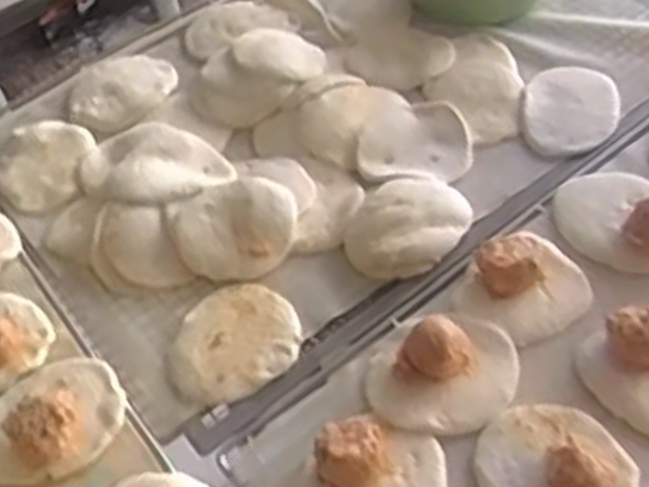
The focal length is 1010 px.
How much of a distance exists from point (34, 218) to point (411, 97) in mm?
333

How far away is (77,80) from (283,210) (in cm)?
28.4

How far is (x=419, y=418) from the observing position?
656 mm

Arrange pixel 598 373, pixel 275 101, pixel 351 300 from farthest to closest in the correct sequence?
1. pixel 275 101
2. pixel 351 300
3. pixel 598 373

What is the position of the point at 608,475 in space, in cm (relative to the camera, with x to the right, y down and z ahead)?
(16.3, 13.0, 59.2)

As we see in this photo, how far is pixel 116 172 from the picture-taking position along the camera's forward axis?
32.37 inches

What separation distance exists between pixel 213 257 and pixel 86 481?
0.187 metres

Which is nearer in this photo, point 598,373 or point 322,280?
point 598,373

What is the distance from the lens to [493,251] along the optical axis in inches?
27.82

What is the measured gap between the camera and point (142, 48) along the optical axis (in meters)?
0.977

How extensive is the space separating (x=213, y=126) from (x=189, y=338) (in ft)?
0.722

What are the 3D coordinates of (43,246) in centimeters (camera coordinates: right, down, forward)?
(-22.2, 0.0, 81.1)

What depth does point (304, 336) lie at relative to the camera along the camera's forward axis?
0.736 meters

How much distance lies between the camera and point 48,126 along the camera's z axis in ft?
2.915

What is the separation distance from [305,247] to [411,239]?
8.4 cm

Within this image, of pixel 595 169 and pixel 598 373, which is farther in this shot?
pixel 595 169

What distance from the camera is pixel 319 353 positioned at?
0.721m

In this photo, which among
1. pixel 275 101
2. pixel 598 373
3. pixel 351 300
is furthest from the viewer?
pixel 275 101

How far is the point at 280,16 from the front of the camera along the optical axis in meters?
0.945

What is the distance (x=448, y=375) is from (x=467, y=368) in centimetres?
1.7

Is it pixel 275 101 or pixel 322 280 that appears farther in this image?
pixel 275 101

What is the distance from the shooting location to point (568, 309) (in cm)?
69.3

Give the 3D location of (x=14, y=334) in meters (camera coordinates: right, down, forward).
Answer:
(-0.216, 0.061, 0.726)
